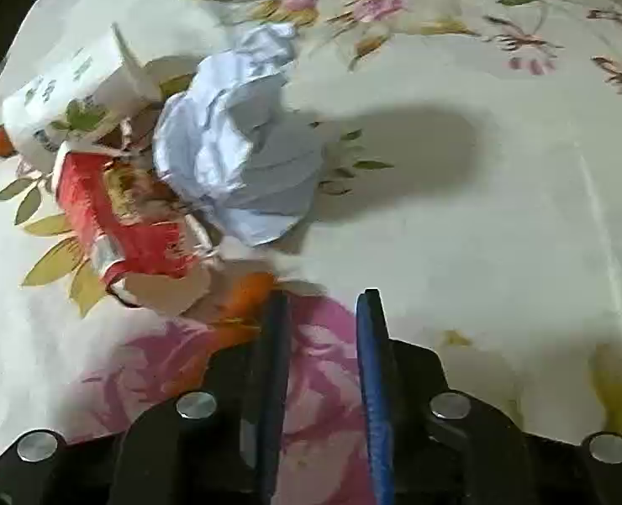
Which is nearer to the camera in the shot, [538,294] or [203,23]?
[538,294]

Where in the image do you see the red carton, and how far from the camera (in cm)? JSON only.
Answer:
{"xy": [126, 219], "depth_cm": 20.7}

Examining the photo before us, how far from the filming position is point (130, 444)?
7.0 centimetres

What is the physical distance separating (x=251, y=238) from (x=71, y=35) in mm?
266

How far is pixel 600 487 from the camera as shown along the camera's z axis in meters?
0.058

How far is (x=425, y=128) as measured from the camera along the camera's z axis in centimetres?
25.5

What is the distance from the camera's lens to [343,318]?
0.708ft

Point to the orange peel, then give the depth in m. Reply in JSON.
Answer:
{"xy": [247, 294], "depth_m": 0.227}

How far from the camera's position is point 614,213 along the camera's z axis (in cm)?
21.4

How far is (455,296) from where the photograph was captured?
211 mm

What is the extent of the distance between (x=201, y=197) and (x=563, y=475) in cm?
19.3

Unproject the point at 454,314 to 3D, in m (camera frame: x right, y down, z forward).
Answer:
(0.059, 0.027, 0.208)

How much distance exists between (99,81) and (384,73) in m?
0.155

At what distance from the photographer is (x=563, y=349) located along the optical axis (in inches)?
7.52

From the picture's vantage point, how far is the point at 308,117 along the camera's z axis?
272mm

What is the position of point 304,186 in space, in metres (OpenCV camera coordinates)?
(-0.003, -0.030, 0.240)

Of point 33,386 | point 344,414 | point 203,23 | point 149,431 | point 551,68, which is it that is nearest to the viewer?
point 149,431

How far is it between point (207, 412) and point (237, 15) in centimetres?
31.2
